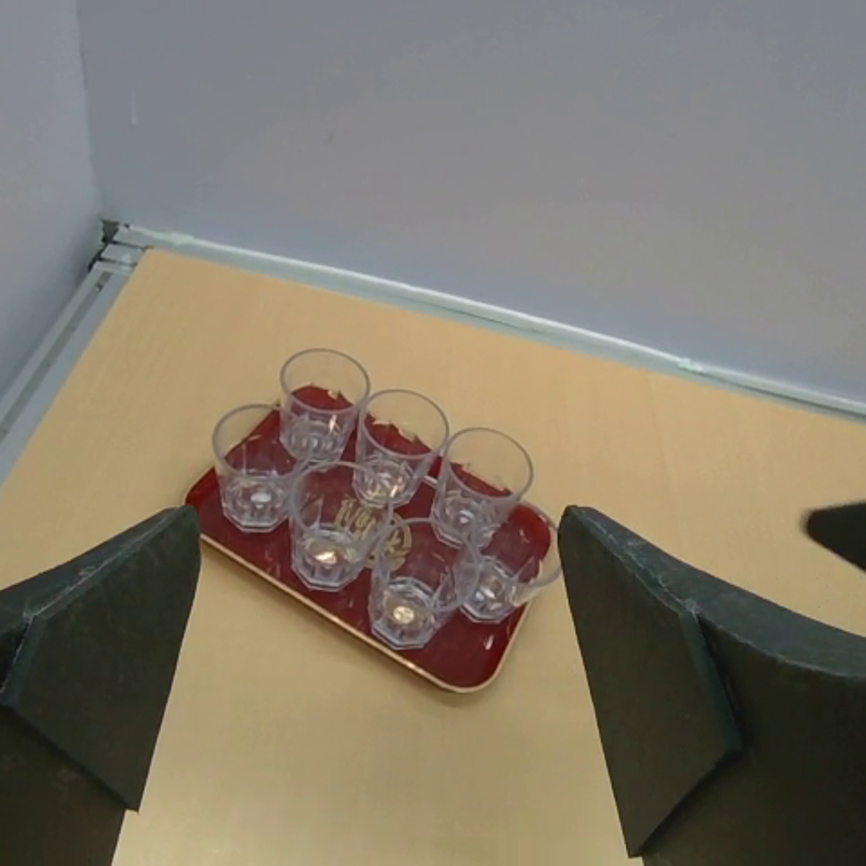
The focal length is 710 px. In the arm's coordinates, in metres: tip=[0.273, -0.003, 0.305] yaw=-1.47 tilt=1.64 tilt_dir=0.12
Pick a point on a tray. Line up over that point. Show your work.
Tray: pixel (468, 654)
Where the gripper would land: (272, 857)
Gap right in the picture: about 0.111 m
Gap up in the picture: about 0.123 m
Picture right, in the arm's axes = (cos(yaw), sin(yaw)) = (cos(-1.47), sin(-1.47)) = (0.101, -0.995)
Picture up, in the arm's axes = (-sin(yaw), cos(yaw)) = (0.995, 0.101)
Move = gap right * picture right + gap up * picture up = 0.111 * (0.101, -0.995) + 0.123 * (0.995, 0.101) = (0.134, -0.098) m
Target = tip + move = (0.273, -0.003) + (0.134, -0.098) = (0.407, -0.101) m
Length of the move = sqrt(0.134^2 + (-0.098)^2) = 0.166 m
Already lined up (within 0.02 m)? 0.166 >= 0.02, so no
